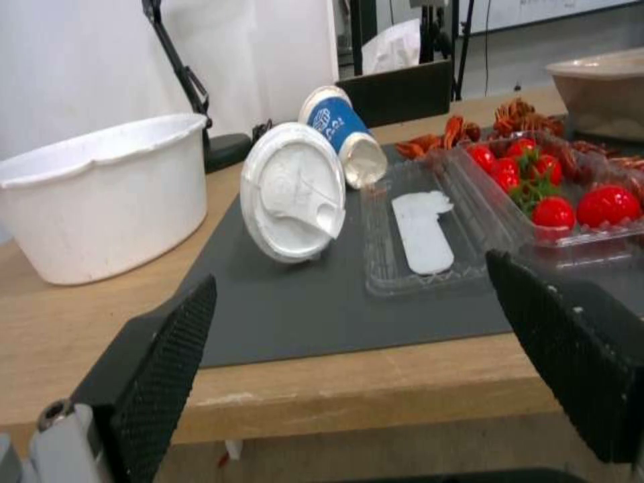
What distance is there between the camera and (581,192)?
0.939 ft

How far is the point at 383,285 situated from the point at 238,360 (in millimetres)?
105

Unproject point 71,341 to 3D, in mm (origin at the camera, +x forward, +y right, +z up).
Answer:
(264, -203, -58)

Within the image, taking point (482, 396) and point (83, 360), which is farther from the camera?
point (83, 360)

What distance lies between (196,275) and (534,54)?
9.908 ft

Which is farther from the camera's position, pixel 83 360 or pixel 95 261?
pixel 95 261

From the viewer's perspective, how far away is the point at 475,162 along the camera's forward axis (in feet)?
1.053

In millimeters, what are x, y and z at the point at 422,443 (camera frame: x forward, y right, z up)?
(1018, 317, -464)

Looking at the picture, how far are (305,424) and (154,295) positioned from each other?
187 mm

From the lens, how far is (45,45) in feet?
2.471

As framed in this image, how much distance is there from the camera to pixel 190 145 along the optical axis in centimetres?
35.7

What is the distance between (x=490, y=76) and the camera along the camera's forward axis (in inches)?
100.38

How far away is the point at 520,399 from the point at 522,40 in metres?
2.955

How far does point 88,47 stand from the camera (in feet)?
2.464

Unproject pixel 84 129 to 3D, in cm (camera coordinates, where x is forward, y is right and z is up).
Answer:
(81.5, -59.5, 21.8)

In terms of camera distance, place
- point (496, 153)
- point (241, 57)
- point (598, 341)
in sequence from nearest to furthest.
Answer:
point (598, 341), point (496, 153), point (241, 57)

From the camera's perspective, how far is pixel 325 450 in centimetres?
105.3

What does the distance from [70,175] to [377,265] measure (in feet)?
0.877

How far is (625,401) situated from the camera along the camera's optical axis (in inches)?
2.59

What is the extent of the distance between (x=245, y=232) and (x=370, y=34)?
65.9 centimetres

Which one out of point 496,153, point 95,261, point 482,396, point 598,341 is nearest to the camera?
point 598,341

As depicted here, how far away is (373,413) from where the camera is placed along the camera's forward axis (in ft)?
0.599

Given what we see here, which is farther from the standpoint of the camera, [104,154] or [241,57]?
[241,57]
